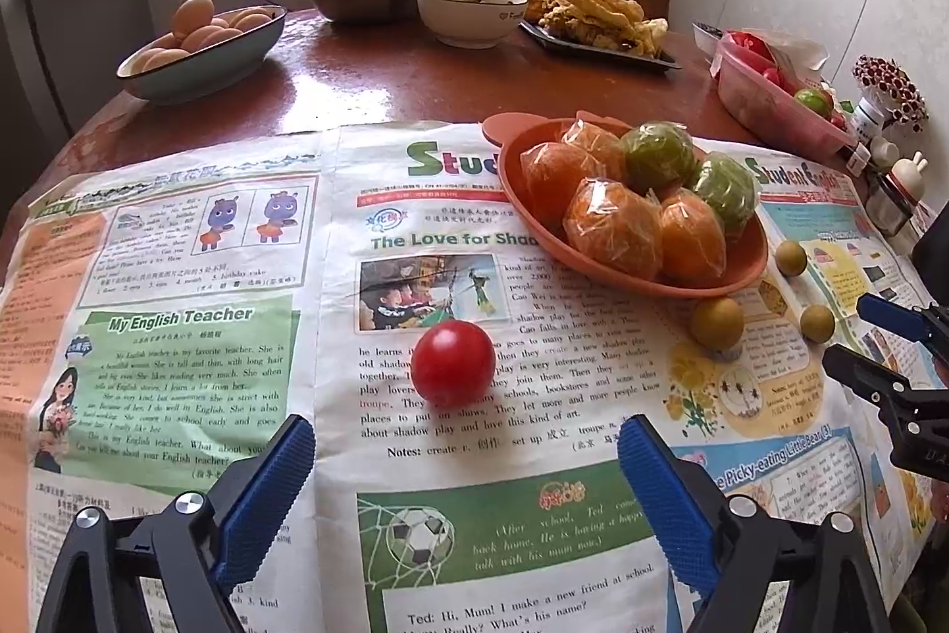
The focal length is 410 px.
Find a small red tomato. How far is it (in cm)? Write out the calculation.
Pixel: (454, 359)
Edge pixels: (452, 319), (452, 407)
Span in the image = 407 - 319 = 88 px
True span ~ 2.9 cm
Distance = focal length * true span / span in the image = 410 * 2.9 / 88 = 13.5 cm
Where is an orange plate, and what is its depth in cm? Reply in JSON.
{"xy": [516, 133], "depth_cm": 19.9}
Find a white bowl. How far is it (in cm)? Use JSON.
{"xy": [464, 17], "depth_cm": 30.3}
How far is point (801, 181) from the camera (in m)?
0.273
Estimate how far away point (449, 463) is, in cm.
13.0
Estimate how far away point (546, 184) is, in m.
0.171
